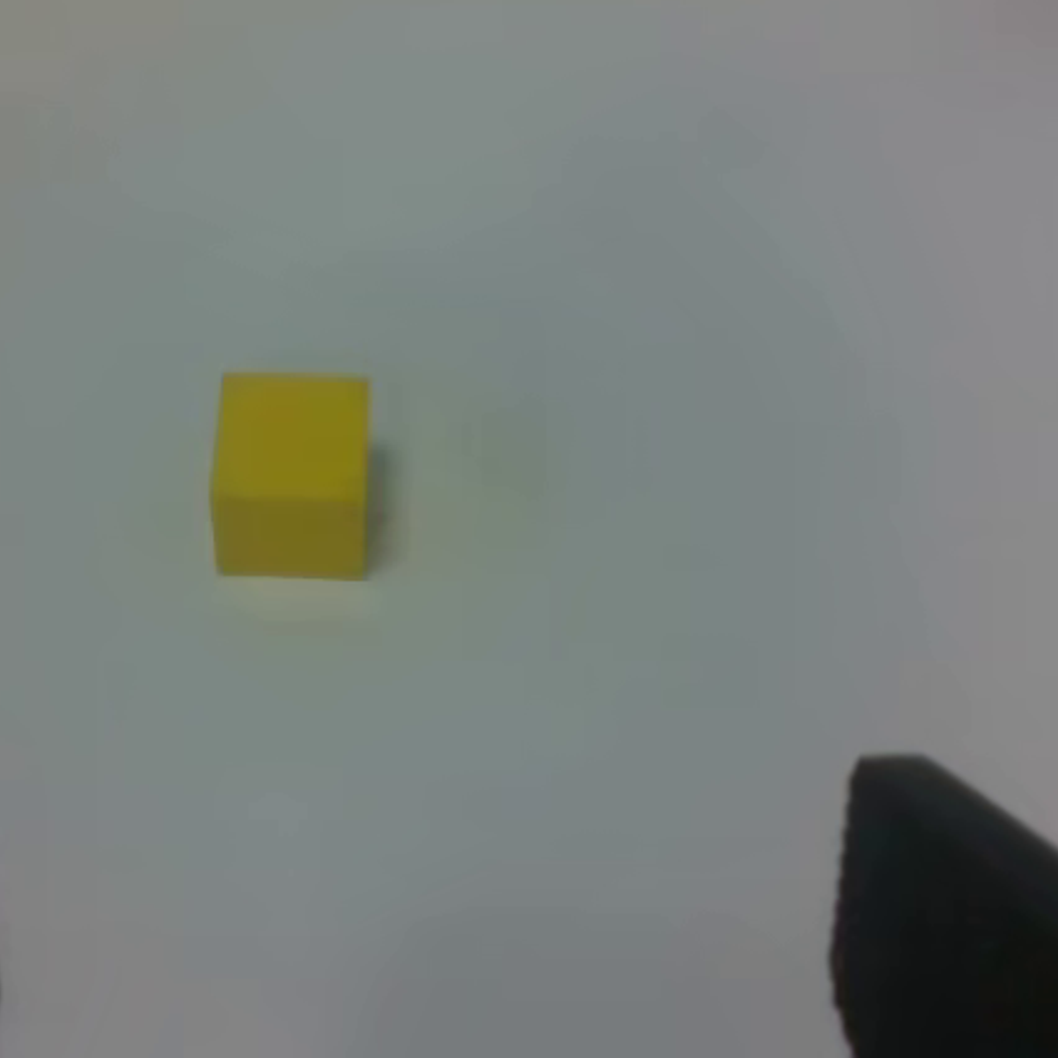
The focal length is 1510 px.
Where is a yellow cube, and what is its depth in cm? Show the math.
Location: (296, 430)
Opposite edges: (288, 574), (291, 375)
Apparent size = sqrt((291 - 288)^2 + (574 - 375)^2) = 199 px
Real size: about 5.3 cm
Distance = focal length * real size / apparent size = 1510 * 5.3 / 199 = 40.2 cm
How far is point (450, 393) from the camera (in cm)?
44.8
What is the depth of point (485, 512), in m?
0.421
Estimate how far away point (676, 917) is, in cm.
35.1
